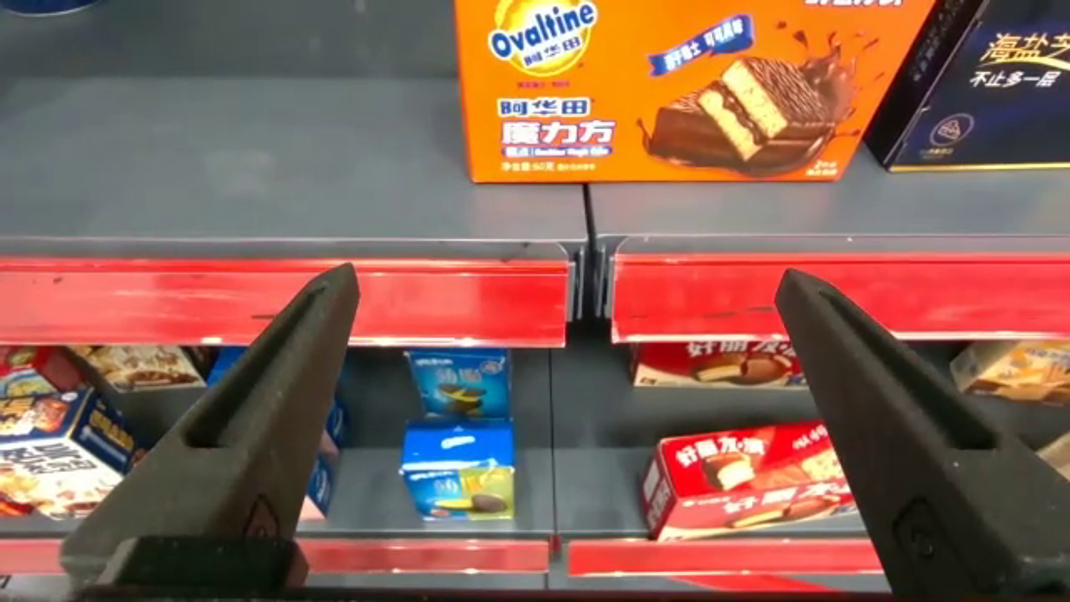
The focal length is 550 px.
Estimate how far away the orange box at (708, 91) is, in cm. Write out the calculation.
Real size ~ 18.0 cm
Edges: (463, 91), (885, 91)
Apparent size = 885 - 463 = 422 px
Depth = focal length * real size / apparent size = 550 * 18.0 / 422 = 23.5 cm
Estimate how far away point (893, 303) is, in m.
0.251
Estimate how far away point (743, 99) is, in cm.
23.7
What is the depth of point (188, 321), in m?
0.254
